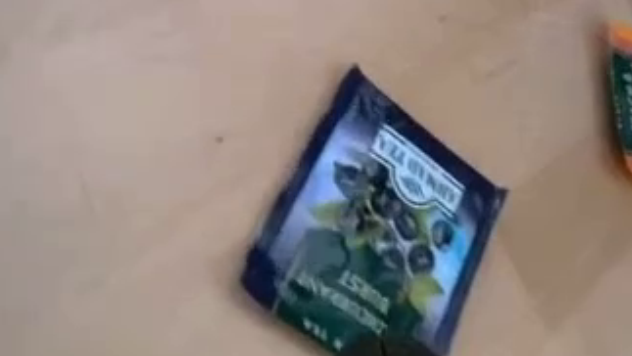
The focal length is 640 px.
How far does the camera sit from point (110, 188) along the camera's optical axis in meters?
0.145

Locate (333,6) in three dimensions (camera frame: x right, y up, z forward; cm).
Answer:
(0.5, 5.0, 19.2)

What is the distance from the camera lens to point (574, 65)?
0.244 metres

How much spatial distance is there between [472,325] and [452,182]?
0.044 m

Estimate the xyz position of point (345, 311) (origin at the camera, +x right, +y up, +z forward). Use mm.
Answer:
(8, -35, 164)

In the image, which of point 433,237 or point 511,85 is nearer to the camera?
point 433,237

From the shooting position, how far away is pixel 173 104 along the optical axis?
0.158 m

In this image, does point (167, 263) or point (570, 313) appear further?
point (570, 313)

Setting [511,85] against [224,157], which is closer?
[224,157]

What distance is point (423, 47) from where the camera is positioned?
0.206 metres

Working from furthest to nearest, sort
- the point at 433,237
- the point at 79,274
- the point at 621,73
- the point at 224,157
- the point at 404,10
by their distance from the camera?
the point at 621,73, the point at 404,10, the point at 433,237, the point at 224,157, the point at 79,274

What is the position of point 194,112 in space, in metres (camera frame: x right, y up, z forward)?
(-0.030, 0.016, 0.160)

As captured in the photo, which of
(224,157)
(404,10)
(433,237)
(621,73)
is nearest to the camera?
(224,157)

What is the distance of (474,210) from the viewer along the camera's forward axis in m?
0.196

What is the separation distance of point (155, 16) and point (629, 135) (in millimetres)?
179

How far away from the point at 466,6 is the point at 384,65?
45 mm

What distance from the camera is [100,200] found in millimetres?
143

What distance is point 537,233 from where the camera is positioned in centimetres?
21.3

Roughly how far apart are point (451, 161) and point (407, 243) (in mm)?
32

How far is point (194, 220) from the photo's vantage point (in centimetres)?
15.3

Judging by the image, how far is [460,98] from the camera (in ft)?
0.687

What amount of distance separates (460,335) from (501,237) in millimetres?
37

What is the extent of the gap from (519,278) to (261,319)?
9.3cm
